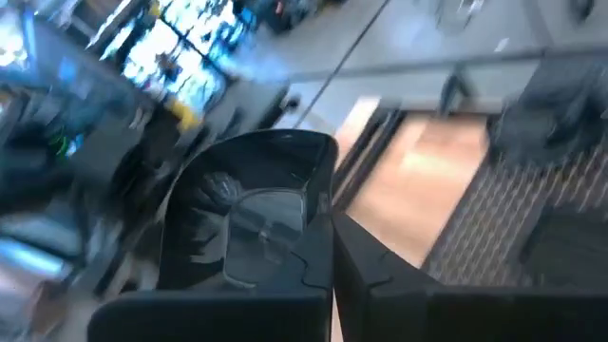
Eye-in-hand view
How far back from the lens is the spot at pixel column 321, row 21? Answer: 4.100 meters
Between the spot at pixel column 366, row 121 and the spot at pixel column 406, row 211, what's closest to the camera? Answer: the spot at pixel column 406, row 211
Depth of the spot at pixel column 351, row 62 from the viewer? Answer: 2.905 meters
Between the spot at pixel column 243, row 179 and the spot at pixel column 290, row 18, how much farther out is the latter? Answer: 4.594 meters
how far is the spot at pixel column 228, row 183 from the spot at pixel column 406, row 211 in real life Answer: 0.425 meters
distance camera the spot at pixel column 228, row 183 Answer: 0.161 meters
